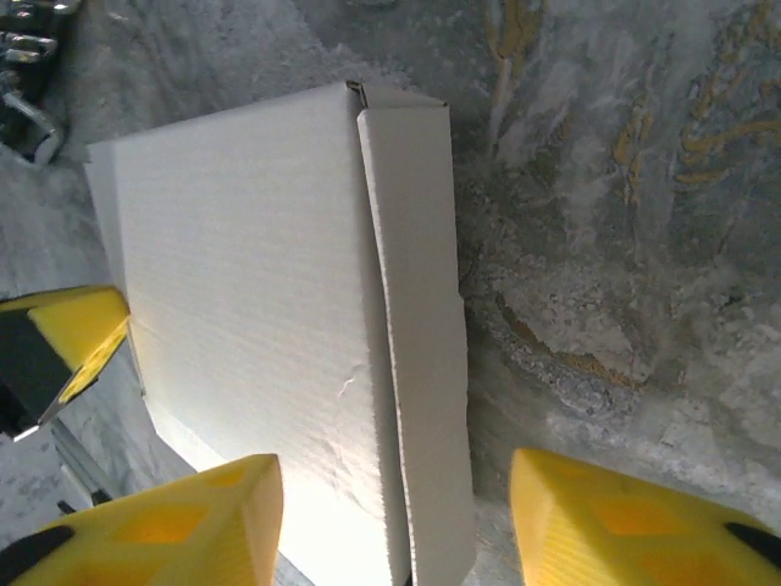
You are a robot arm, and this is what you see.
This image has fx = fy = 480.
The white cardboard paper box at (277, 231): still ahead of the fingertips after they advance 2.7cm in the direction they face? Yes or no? Yes
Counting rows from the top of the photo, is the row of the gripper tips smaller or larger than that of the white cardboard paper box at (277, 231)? Larger
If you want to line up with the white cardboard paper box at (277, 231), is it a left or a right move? left
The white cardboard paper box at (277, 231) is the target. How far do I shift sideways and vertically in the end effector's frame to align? Left 3.0cm, up 3.5cm
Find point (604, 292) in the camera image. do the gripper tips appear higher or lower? Lower
